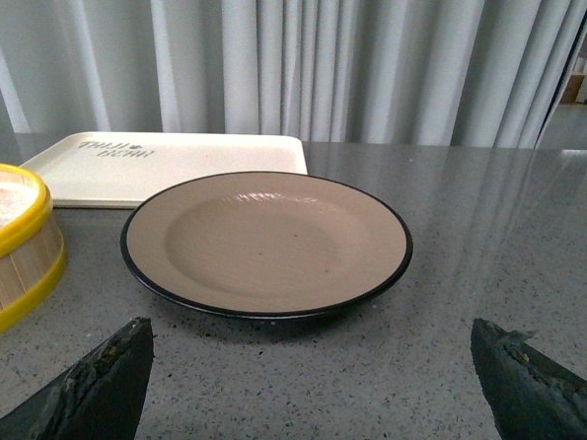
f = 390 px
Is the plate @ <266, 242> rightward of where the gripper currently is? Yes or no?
No.

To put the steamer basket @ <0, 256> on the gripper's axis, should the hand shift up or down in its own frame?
Down.

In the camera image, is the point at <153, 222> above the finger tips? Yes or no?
Yes.

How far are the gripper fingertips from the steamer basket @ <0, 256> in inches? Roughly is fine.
10 in.

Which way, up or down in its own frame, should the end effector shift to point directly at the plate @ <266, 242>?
Down.

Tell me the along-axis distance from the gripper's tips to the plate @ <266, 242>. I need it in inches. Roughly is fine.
9 in.

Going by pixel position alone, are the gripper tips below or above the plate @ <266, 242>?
Below.

